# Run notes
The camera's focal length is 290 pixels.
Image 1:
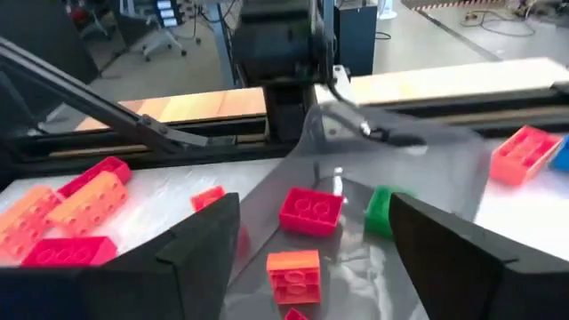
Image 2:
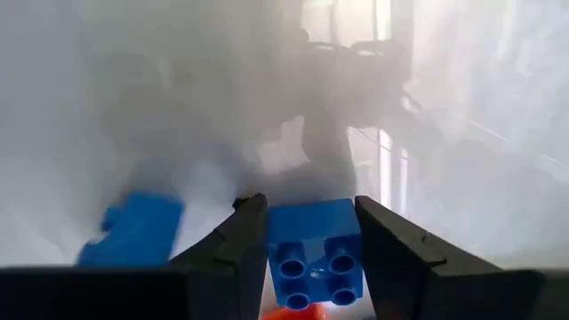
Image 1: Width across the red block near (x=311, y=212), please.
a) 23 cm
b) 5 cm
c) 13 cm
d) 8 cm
b)
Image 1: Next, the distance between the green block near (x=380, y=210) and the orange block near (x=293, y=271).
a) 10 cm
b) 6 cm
a)
